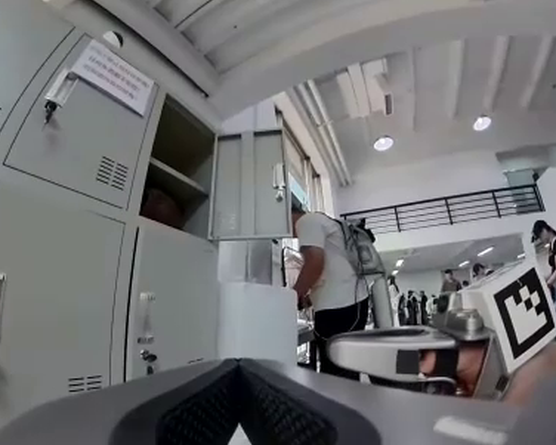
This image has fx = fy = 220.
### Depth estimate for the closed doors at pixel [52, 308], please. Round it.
about 24 cm

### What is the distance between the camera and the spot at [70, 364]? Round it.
about 23 cm

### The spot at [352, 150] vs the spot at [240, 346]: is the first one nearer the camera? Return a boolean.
false

